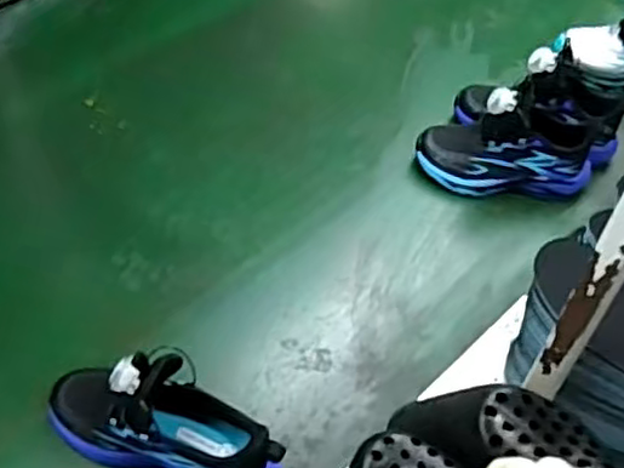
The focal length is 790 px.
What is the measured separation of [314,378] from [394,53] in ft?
1.749

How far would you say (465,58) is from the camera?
1103 mm

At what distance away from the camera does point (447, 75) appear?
107.7 centimetres

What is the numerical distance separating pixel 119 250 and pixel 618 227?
55.5 centimetres

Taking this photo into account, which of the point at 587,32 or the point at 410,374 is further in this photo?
the point at 587,32

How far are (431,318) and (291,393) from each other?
173 millimetres

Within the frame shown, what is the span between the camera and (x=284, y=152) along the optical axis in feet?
3.193

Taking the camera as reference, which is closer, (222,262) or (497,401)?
(497,401)

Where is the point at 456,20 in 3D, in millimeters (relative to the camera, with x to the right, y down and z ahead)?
(213, -313, 1178)

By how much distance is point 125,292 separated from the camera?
0.829m

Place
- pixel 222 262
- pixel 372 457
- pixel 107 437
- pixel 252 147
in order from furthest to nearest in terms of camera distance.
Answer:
pixel 252 147, pixel 222 262, pixel 107 437, pixel 372 457

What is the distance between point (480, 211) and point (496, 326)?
0.600 feet

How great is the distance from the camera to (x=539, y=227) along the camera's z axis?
907 millimetres

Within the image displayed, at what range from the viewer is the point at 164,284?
2.761ft

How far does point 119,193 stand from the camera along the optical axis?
2.970 ft

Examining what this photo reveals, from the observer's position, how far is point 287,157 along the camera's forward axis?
3.175 ft

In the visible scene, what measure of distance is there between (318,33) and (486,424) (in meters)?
0.759

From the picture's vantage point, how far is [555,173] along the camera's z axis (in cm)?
90.7

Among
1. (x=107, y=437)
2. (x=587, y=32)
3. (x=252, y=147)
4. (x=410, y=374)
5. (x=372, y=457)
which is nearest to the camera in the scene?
(x=372, y=457)

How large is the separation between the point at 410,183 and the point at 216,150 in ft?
0.774

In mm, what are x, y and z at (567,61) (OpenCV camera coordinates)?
(299, -200, 923)

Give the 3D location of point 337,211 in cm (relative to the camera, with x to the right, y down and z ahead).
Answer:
(3.0, -2.5, 91.7)

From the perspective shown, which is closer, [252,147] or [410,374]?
[410,374]
